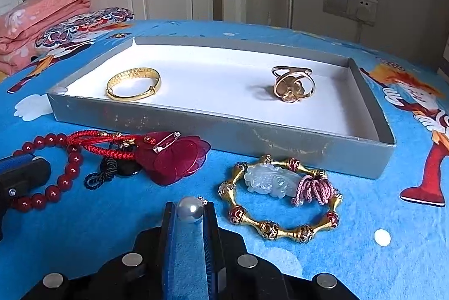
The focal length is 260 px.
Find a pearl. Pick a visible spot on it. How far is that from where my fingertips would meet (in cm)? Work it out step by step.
Where the fingertips would meet: pixel (191, 219), depth ≈ 12.9 cm
Pearl: pixel (191, 207), depth ≈ 11.3 cm
Ahead = object depth − fingertip depth = 11.3 − 12.9 = -1.6 cm
Right of the fingertips ≈ 0.0 cm
Down from the fingertips ≈ -1.0 cm
Distance = √(ahead² + right² + down²) = √((-1.6)² + 0.0² + (-1.0)²) = 1.9 cm
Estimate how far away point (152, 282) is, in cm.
6.7
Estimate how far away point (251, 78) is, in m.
0.27
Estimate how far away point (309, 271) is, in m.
0.11
